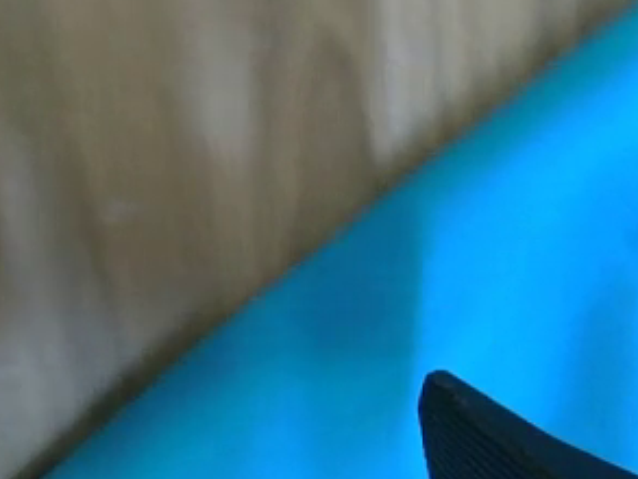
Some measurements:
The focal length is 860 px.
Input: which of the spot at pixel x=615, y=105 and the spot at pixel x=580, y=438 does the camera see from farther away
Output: spot at pixel x=580, y=438
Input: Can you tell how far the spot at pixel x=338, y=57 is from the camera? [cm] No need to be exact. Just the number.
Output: 15
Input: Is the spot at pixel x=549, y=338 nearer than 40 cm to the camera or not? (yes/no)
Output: yes
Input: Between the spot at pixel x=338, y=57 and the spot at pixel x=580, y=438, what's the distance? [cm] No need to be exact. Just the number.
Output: 10
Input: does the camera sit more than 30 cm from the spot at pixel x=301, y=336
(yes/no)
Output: no
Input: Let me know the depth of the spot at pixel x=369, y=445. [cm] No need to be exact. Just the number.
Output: 18
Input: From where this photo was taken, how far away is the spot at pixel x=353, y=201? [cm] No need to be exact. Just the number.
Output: 16
